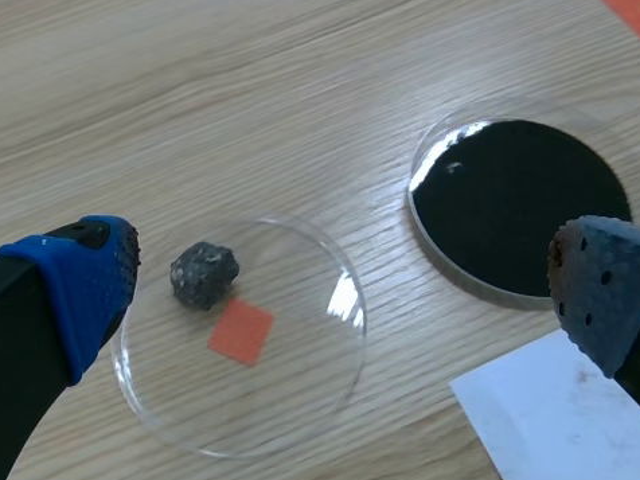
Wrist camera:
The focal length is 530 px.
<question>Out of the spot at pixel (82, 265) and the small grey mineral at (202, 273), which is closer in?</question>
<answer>spot at pixel (82, 265)</answer>
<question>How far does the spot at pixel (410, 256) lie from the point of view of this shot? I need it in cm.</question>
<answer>20.2</answer>
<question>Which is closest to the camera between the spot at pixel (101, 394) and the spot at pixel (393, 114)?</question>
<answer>spot at pixel (101, 394)</answer>
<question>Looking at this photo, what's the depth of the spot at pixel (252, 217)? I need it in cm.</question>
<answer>21.3</answer>
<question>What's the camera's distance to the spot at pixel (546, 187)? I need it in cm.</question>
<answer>20.9</answer>
